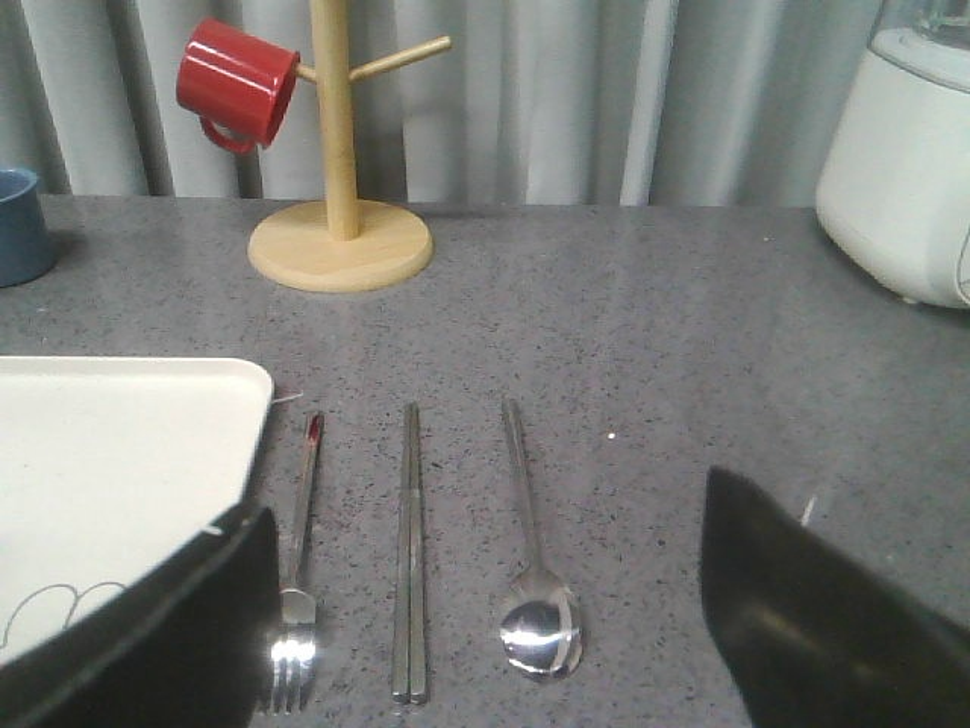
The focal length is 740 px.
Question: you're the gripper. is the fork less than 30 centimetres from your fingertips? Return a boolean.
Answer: true

